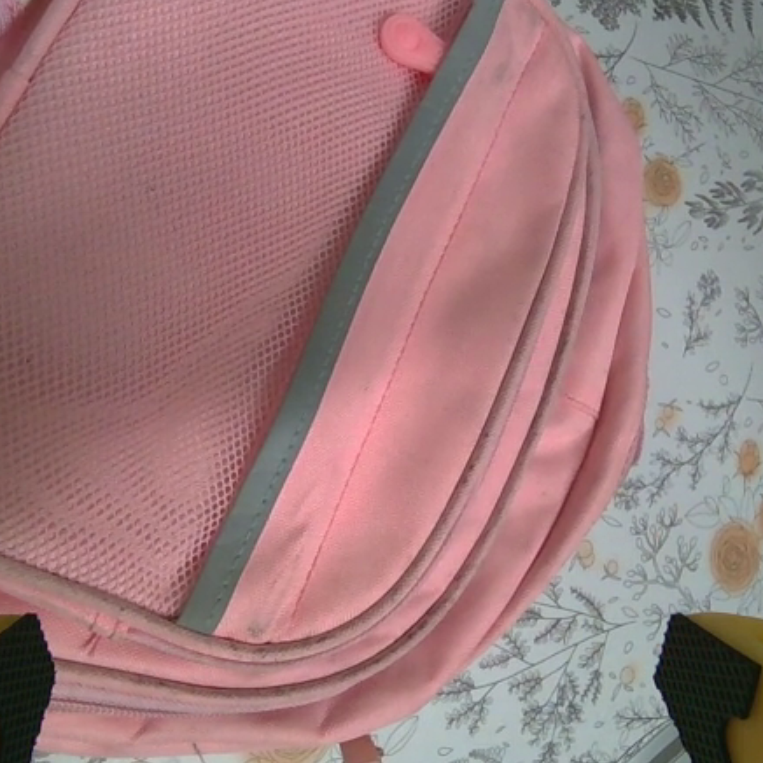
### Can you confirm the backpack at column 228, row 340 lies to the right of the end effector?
No

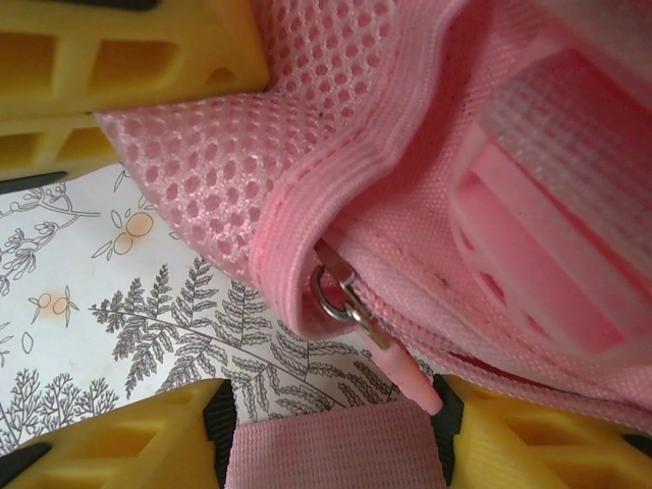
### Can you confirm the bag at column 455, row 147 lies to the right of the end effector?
Yes

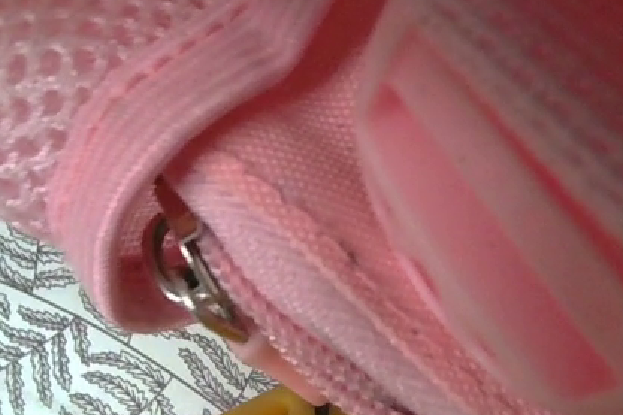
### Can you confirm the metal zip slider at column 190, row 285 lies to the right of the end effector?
No

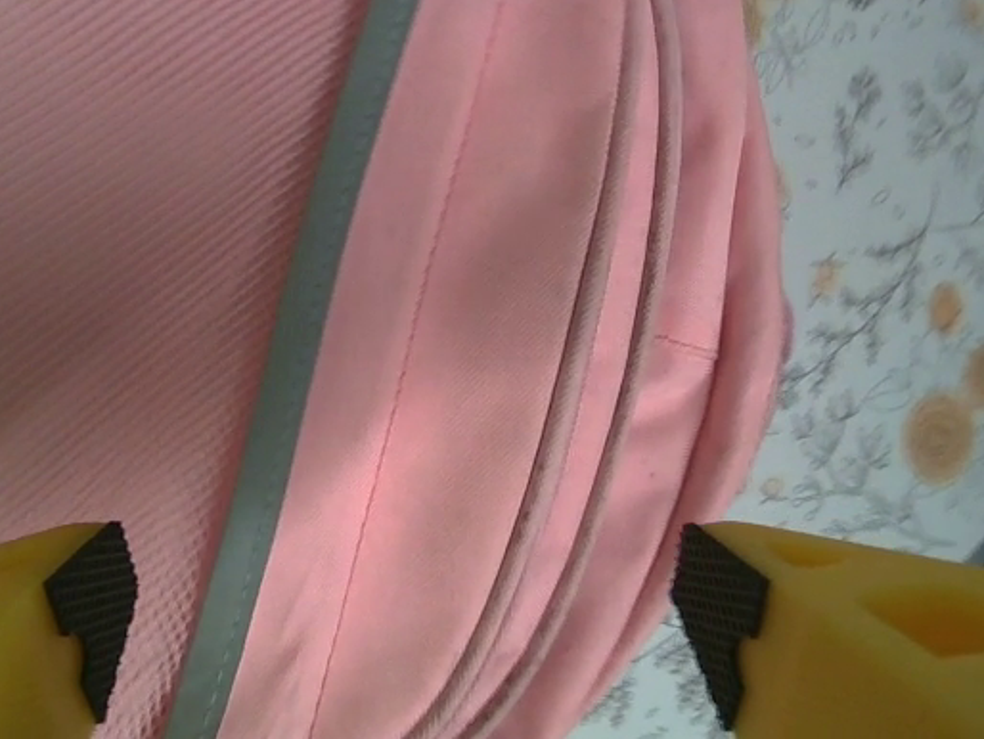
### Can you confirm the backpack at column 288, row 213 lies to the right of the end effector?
No

